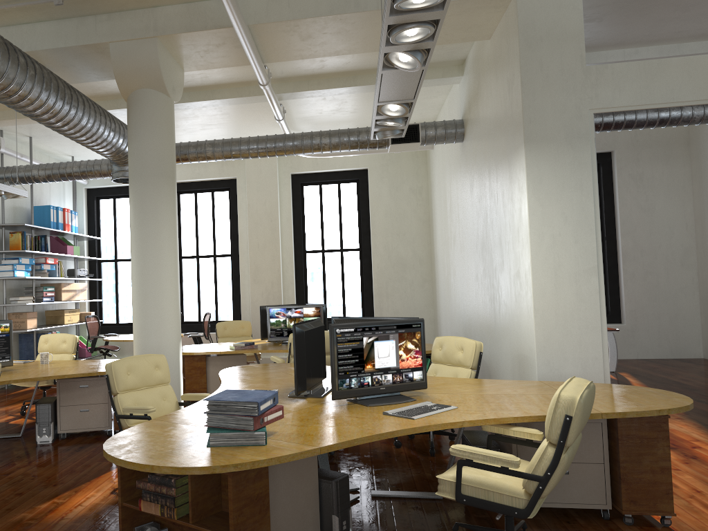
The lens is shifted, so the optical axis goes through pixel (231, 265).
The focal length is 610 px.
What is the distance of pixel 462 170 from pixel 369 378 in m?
5.34

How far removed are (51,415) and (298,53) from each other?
4.74m

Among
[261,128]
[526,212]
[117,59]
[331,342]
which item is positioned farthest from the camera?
[261,128]

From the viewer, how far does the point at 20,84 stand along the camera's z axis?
17.9 feet

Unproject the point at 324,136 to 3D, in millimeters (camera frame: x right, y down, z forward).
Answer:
(1311, -1816, 8636)

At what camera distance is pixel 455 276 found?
9.51 metres

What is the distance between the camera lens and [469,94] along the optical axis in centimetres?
785

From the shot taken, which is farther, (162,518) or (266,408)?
(162,518)

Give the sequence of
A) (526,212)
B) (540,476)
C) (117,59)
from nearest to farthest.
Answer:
(540,476) → (526,212) → (117,59)

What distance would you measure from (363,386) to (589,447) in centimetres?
146

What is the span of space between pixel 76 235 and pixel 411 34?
9.94 m

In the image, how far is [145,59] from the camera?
630 centimetres

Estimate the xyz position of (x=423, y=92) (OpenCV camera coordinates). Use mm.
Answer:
(2907, -2623, 9286)

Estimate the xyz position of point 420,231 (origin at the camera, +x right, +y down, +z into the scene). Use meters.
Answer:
(3.78, -0.69, 12.30)

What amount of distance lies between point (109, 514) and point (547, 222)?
4.38 m

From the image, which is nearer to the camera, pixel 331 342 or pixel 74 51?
pixel 331 342

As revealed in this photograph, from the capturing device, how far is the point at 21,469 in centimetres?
549

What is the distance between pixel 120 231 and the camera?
19.3m

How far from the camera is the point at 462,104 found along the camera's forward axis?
27.4 feet

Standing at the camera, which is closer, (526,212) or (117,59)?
(526,212)

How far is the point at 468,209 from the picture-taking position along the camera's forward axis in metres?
8.22

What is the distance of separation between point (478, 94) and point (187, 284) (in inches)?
527

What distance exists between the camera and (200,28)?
6.12 m
